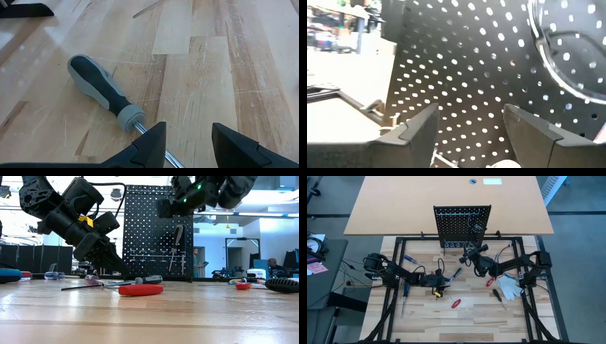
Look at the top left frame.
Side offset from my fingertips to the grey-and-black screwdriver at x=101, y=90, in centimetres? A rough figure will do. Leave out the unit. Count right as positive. -7
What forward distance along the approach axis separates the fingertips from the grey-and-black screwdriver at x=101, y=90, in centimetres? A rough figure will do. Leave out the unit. 5
